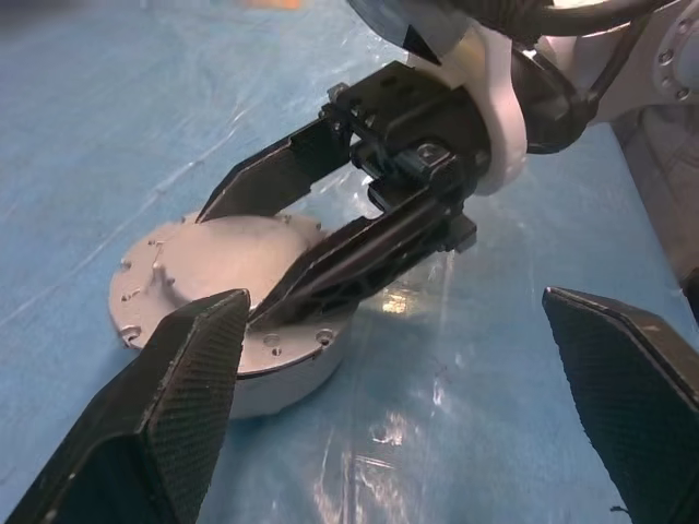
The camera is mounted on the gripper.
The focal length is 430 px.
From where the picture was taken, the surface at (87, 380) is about 16.8cm away.
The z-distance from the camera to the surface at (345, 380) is 17.7cm.
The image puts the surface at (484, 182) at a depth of 16.1cm.
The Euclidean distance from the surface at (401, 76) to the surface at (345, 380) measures 11.9cm.
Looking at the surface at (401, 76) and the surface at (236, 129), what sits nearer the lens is the surface at (401, 76).
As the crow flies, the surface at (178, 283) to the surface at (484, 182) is 11.6cm.
